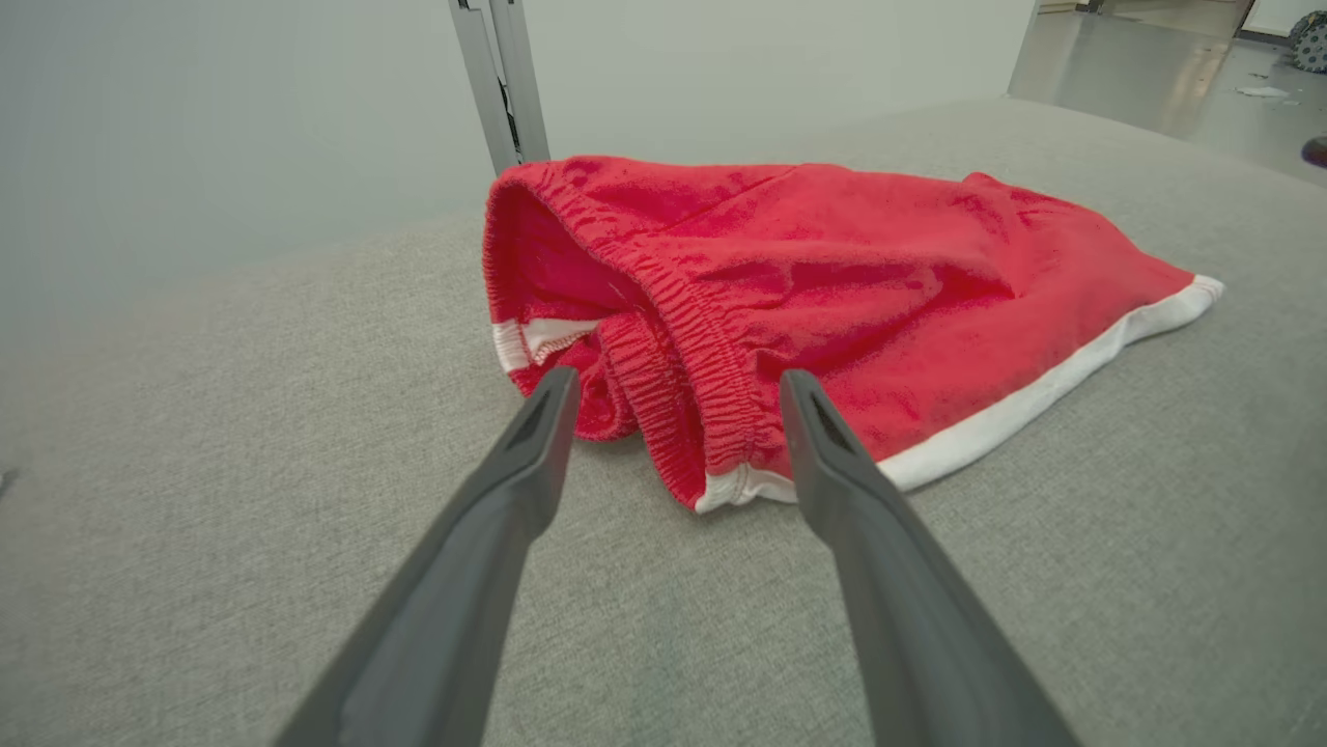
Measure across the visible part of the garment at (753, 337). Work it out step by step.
Physical size ≈ 27.1 cm
Edge pixels: (492, 328), (1118, 350)
Size in the image = √((1118 - 492)² + (350 - 328)²) = 626 px
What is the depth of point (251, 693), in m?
0.140
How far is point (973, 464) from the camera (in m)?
0.191
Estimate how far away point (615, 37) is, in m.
0.642
